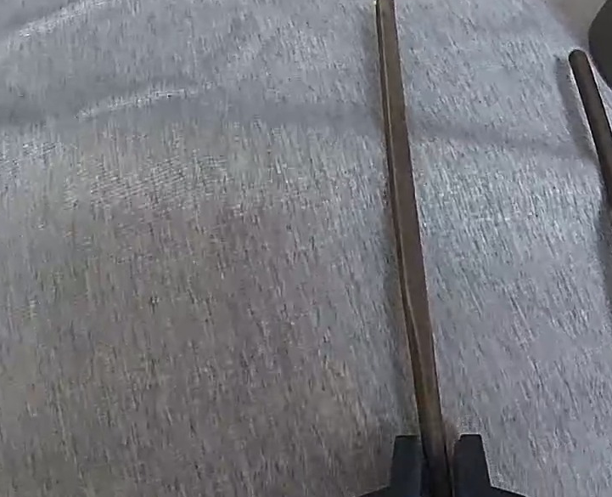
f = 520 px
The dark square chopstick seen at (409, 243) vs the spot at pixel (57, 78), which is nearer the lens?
the dark square chopstick seen at (409, 243)

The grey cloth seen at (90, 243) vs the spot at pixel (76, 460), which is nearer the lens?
the spot at pixel (76, 460)

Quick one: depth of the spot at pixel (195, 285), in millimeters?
139 millimeters

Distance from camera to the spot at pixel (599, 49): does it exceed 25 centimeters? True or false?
false

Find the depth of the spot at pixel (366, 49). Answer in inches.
7.0 inches

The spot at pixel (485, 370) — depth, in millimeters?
131 millimeters

